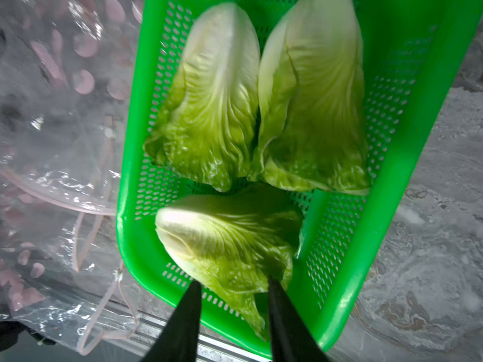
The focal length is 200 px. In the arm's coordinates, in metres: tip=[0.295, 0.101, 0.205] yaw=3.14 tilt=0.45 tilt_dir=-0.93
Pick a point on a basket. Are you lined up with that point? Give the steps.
Basket: pixel (429, 25)
Spot straight below the gripper: (267, 222)
Offset right in the image ≈ 0.118 m
Offset up in the image ≈ 0.152 m
Image right, in the arm's axes = (cos(yaw), sin(yaw)) = (cos(3.14), sin(3.14)) = (-1.000, 0.002)
Image up, in the arm's axes = (-sin(yaw), cos(yaw)) = (-0.002, -1.000)
Move = offset right × image right + offset up × image up = 0.118 × (-1.000, 0.002) + 0.152 × (-0.002, -1.000) = (-0.118, -0.152) m
New position = tip + move = (0.295, 0.101) + (-0.118, -0.152) = (0.177, -0.051) m
Length of the move = √((-0.118)² + (-0.152)²) = 0.192 m
Lined up (within 0.02 m)? 0.192 ≥ 0.02, so no
